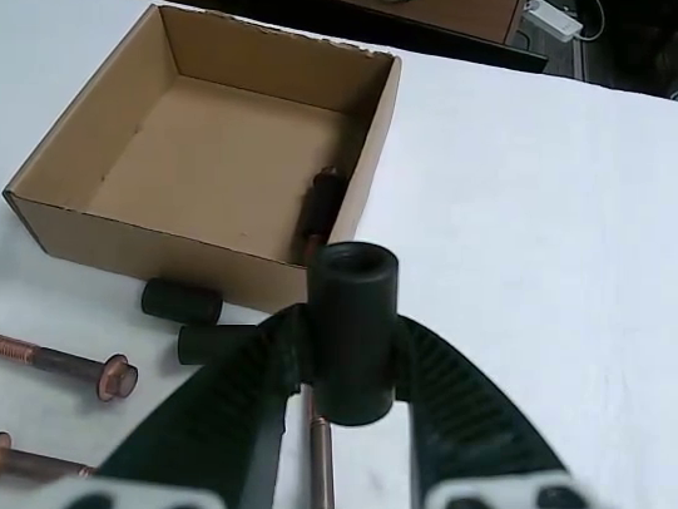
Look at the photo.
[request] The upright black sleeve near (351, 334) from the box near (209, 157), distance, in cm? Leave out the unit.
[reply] 24.5
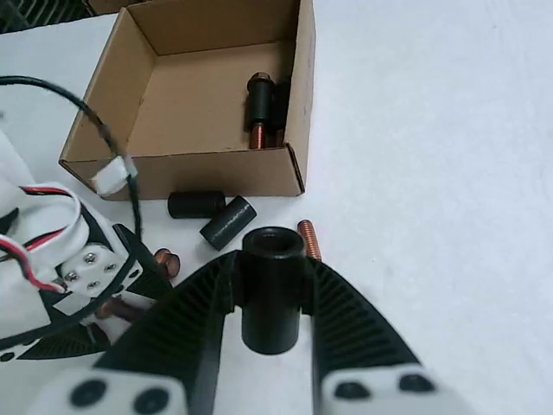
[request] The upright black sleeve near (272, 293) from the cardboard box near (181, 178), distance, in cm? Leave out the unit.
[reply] 14.9
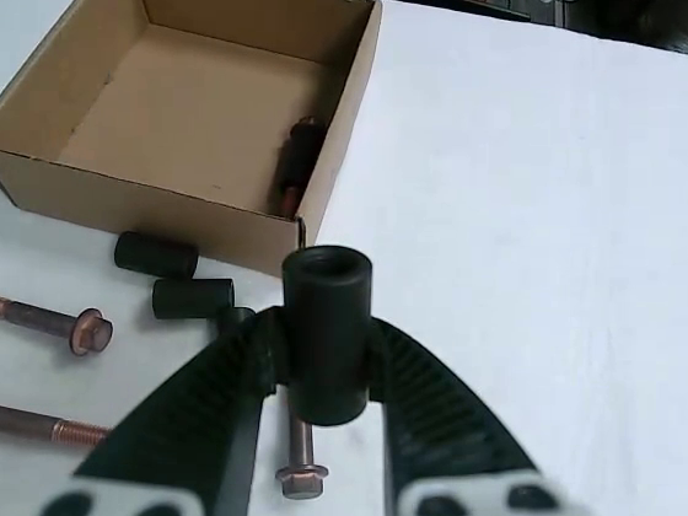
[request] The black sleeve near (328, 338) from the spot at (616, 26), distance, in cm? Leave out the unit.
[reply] 167.8
